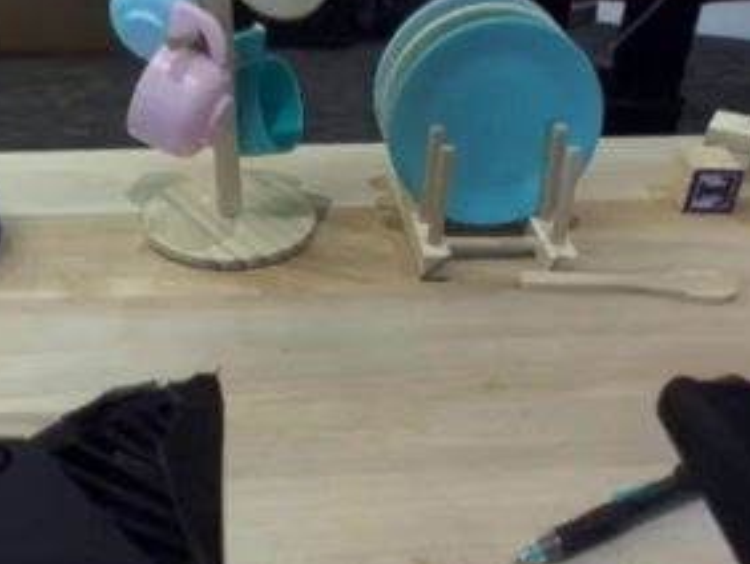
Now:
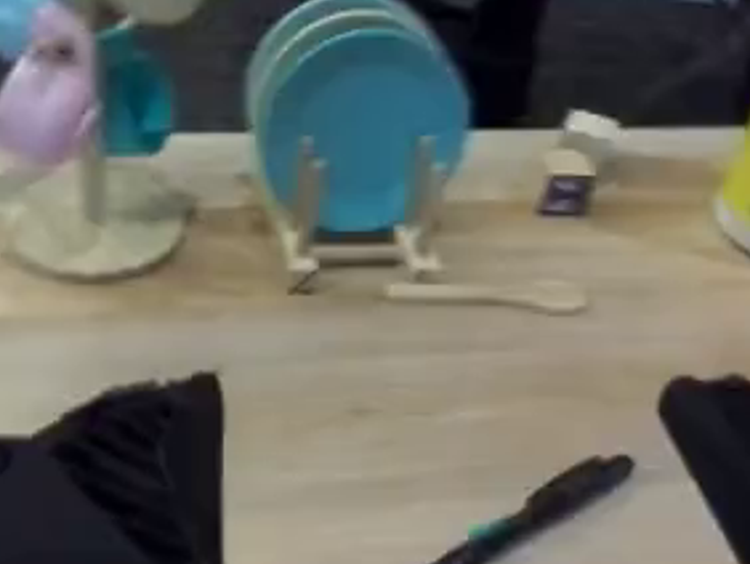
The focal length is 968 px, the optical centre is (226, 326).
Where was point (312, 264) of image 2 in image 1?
[444, 252]
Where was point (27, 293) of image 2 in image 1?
[166, 279]
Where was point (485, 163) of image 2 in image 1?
[627, 166]
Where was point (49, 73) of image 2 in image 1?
[183, 64]
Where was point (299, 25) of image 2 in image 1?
[425, 21]
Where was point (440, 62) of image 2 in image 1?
[570, 45]
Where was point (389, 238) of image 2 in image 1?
[524, 230]
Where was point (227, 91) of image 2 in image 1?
hidden
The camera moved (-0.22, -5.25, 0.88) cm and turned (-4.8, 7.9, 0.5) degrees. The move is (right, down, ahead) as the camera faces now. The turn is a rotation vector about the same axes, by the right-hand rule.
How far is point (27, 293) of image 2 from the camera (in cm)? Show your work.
Match in image 1: (166, 279)
Lens distortion: small
Corrected for the turn = (166, 279) rotated by (4.8, -7.9, -0.5) degrees = (28, 197)
Parallax in y = 197 - 293 = -96 px
Pixels from centre = 197 - 326 = -129 px
Depth = (focal length × move down - pixels from centre × move ahead) / parallax = (968 × (-5.25) - (-129) × 0.88) / (-96) = (-5082 - (-113.52)) / (-96) = -4968.48 / (-96) = 51.8 cm
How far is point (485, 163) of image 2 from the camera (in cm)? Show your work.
Match in image 1: (627, 166)
Lens distortion: small
Corrected for the turn = (627, 166) rotated by (4.8, -7.9, -0.5) degrees = (482, 88)
Parallax in y = 88 - 163 = -75 px
Pixels from centre = 88 - 326 = -238 px
Depth = (focal length × move down - pixels from centre × move ahead) / parallax = (968 × (-5.25) - (-238) × 0.88) / (-75) = (-5082 - (-209.44)) / (-75) = -4872.56 / (-75) = 65.0 cm
